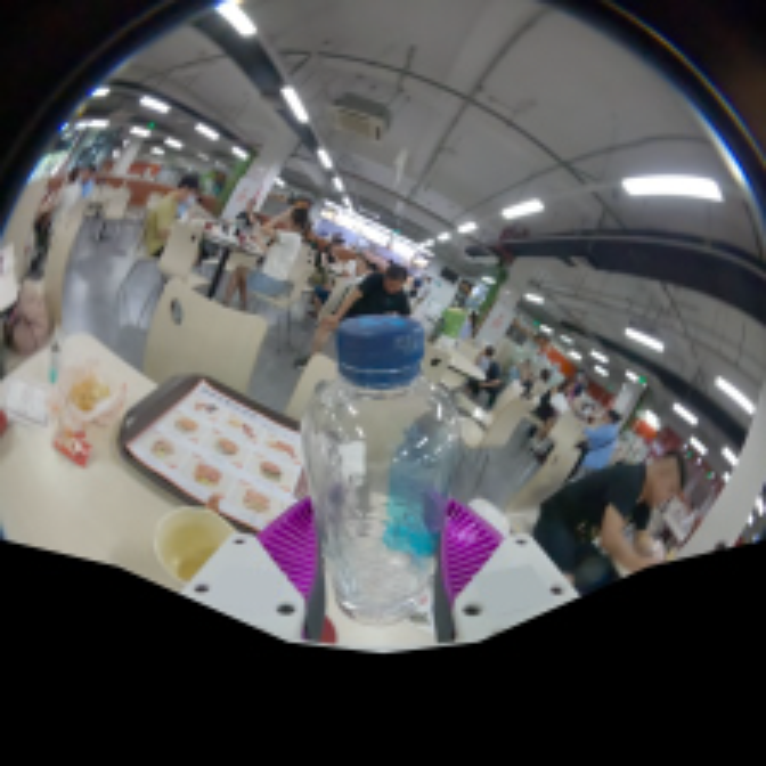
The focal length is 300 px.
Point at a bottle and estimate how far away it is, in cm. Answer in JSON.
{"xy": [381, 446], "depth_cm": 8.5}
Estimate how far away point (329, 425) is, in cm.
8.8
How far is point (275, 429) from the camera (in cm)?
55.6
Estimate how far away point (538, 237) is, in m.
4.570
